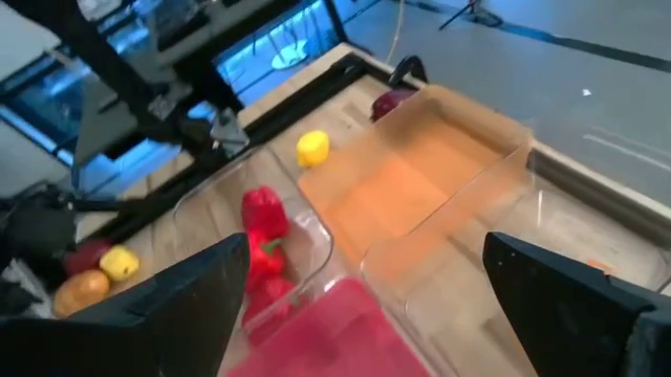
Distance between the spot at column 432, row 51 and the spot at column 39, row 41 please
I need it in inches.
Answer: 108.2 inches.
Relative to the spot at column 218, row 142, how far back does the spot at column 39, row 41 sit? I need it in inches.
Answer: 66.9 inches.
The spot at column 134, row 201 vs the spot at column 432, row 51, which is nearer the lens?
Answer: The spot at column 134, row 201.
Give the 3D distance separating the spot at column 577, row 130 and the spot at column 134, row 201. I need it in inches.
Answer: 64.4 inches.
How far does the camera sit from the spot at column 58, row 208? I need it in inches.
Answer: 17.0 inches.
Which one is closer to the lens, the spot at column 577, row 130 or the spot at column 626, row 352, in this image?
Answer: The spot at column 626, row 352.
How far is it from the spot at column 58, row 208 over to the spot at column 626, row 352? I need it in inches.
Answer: 21.9 inches.
